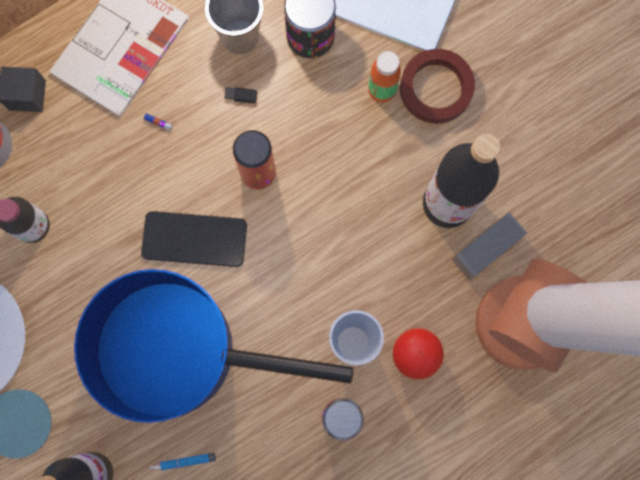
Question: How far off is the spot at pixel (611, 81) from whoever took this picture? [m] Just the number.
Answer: 1.35

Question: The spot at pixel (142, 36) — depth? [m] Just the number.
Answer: 1.34

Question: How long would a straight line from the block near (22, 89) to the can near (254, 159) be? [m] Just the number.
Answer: 0.38

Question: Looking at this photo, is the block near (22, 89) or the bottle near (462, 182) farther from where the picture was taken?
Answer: block

